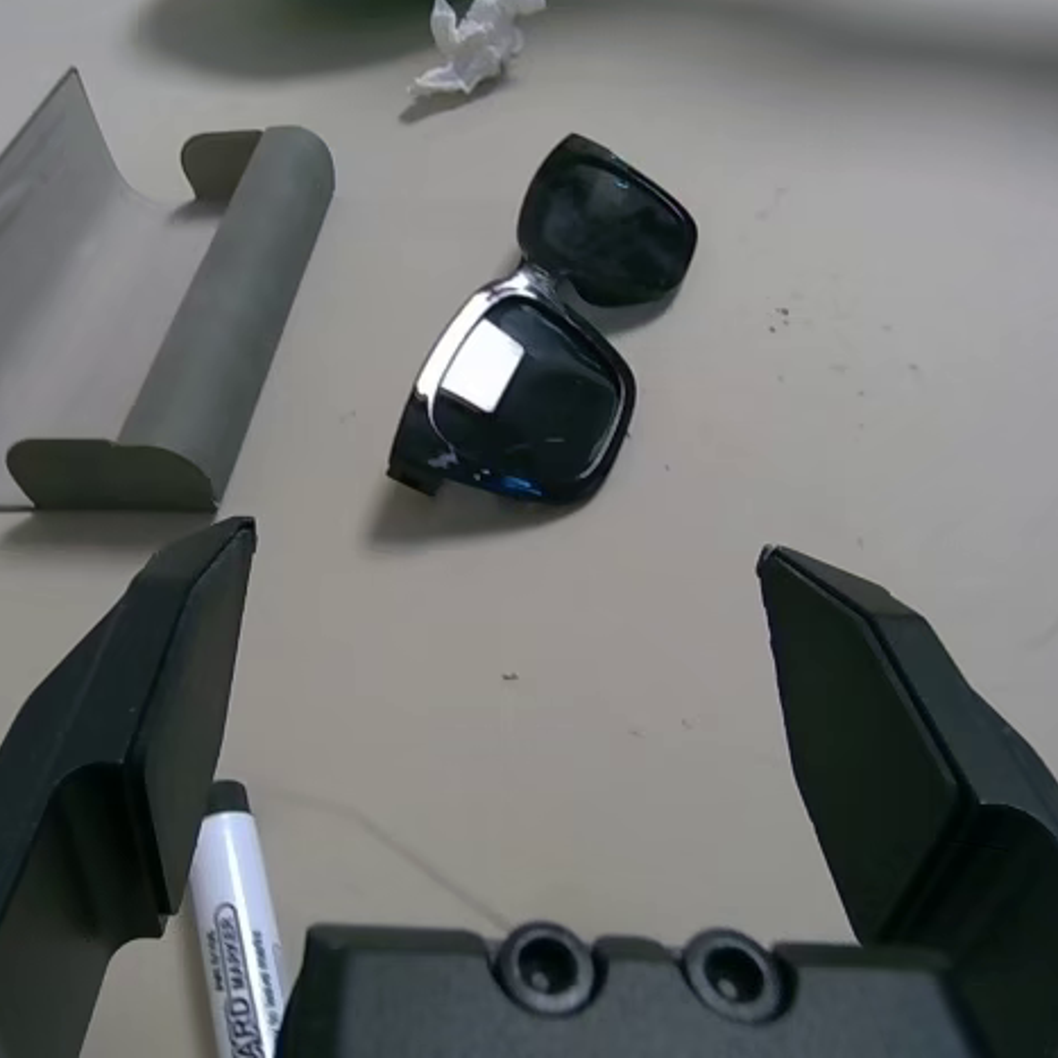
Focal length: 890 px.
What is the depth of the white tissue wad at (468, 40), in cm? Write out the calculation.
True size ≈ 3.7 cm
Edges: (431, 30), (514, 54)
Size in pixels = √((514 - 431)² + (54 - 30)²) = 86 px
Depth = focal length × true size / size in pixels = 890 × 3.7 / 86 = 38.3 cm
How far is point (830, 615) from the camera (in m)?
0.105
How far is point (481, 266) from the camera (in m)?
0.300
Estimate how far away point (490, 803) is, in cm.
18.5
